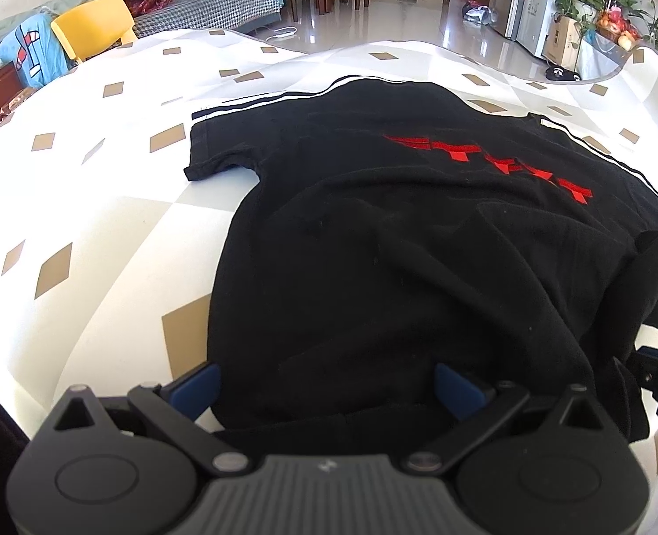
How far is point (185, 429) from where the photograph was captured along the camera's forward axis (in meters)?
0.066

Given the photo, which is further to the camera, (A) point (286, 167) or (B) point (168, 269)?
(A) point (286, 167)

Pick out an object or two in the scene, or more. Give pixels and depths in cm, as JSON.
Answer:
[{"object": "black T-shirt", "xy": [408, 249], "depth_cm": 16.9}]

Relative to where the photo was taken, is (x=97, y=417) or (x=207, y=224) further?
(x=207, y=224)

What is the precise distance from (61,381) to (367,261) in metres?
0.211

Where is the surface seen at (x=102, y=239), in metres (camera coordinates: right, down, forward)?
(-0.187, -0.026, 0.225)

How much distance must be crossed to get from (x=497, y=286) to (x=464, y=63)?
0.628 m

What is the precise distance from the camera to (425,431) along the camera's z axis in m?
0.120

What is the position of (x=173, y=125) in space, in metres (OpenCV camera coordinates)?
(-0.183, -0.172, 0.333)

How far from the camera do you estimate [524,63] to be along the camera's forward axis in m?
1.629

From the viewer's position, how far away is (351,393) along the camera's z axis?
13.2 centimetres

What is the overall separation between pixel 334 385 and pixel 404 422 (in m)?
0.035

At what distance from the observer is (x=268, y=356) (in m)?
0.152

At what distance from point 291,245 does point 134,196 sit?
173mm

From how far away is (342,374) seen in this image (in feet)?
0.465

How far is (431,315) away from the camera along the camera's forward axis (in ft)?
0.492

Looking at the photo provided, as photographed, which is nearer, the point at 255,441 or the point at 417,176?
the point at 255,441

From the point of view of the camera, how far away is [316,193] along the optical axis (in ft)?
0.726
